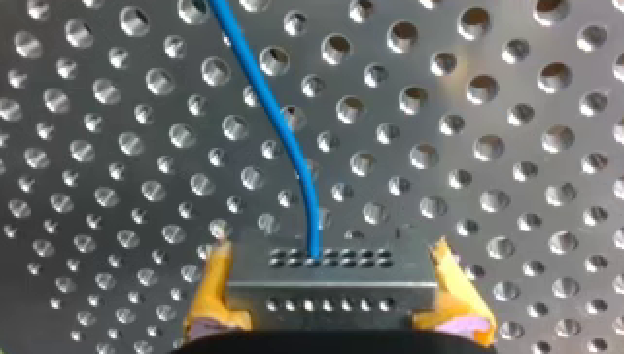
For this image, determine the depth of the small metal connector at (x=331, y=294). About 11.4 centimeters.
For this image, determine the depth of the spot at pixel (x=395, y=168). About 19.4 centimeters.
For this image, determine the depth of the spot at pixel (x=39, y=100). About 20.5 centimeters.
For this image, determine the depth of the spot at pixel (x=591, y=337). About 21.7 centimeters.
For this image, determine the depth of the spot at pixel (x=391, y=150). About 19.1 centimeters.
